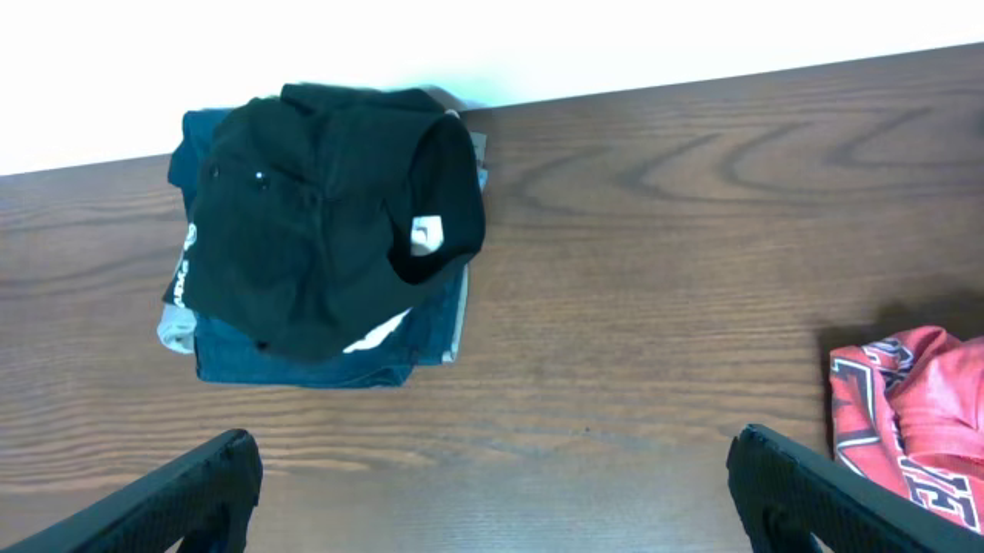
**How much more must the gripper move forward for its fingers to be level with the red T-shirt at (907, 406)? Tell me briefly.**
Still 8.9 inches.

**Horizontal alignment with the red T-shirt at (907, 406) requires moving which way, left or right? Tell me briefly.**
That's right.

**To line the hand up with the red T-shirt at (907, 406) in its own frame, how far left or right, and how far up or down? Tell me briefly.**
Shift 12.4 inches right and 7.2 inches down.

